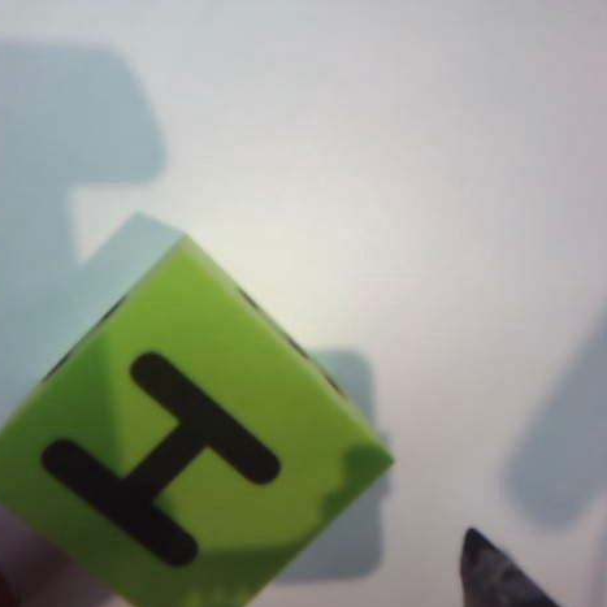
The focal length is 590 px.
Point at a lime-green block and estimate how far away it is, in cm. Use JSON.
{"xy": [186, 449], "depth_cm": 9.8}
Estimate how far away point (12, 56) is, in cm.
12.9
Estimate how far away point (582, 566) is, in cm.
16.9
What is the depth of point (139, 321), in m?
0.093
